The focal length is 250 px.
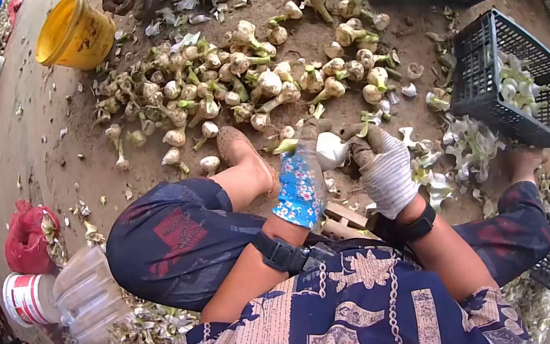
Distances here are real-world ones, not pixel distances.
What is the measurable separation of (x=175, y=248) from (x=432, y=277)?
31.3 cm

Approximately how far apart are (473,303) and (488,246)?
196 millimetres

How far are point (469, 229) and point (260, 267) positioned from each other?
0.414 metres

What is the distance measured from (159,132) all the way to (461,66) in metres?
0.929

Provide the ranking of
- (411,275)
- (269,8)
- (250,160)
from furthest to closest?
1. (269,8)
2. (250,160)
3. (411,275)

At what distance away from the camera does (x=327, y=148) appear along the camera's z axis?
0.308m

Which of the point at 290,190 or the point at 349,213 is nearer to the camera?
the point at 290,190

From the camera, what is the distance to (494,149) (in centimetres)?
48.8

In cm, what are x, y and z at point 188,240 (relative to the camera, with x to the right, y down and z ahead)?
(-10.8, 8.2, 28.1)

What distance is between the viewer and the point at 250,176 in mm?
517

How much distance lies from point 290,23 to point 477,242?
716 millimetres

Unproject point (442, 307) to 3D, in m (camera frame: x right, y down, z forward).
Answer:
(0.166, 0.135, 0.178)

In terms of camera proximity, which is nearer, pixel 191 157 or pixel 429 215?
pixel 429 215

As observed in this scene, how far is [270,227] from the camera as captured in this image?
296 millimetres

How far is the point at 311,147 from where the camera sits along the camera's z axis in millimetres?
284

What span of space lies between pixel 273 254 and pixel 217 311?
0.105 m

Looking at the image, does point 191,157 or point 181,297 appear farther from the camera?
point 191,157

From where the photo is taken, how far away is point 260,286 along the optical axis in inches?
10.73

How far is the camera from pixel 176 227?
0.279 m

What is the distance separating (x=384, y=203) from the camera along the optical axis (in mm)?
276

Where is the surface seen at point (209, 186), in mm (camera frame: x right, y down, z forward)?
(-105, 22, 389)

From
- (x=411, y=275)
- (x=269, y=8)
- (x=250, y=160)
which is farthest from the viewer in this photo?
(x=269, y=8)

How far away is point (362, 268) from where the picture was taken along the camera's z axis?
0.264m
